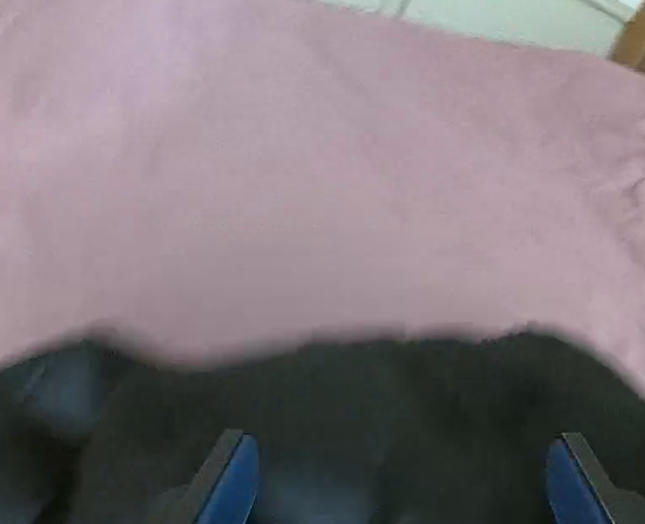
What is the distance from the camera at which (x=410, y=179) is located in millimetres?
620

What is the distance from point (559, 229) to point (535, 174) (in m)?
0.12

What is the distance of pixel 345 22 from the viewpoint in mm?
923

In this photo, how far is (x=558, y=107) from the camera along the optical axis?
90.7 centimetres

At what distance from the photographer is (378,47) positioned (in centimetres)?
87.9

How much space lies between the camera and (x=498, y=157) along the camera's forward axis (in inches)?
28.75

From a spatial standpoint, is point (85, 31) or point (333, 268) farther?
point (85, 31)

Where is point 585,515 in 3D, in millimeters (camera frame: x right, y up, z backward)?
(48, -47, -79)

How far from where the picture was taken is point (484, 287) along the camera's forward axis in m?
0.53

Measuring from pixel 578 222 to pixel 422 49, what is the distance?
0.47 m

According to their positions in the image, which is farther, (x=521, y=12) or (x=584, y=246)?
(x=521, y=12)

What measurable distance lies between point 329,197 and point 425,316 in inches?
6.54

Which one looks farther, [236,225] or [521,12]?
[521,12]

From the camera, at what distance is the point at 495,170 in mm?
704

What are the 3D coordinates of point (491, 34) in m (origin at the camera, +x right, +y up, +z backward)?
(0.464, 0.668, -1.348)

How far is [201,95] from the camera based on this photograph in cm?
61.8

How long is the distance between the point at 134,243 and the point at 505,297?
1.221 ft

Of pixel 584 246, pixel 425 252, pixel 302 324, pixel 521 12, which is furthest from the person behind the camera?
pixel 521 12

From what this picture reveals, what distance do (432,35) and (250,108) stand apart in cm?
54.9

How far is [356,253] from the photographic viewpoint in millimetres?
504

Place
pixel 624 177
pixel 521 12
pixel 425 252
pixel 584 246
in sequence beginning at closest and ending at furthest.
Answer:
pixel 425 252 < pixel 584 246 < pixel 624 177 < pixel 521 12

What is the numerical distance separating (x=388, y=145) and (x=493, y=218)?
0.539ft

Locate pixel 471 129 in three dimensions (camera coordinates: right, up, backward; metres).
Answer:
(0.225, 0.209, -0.767)
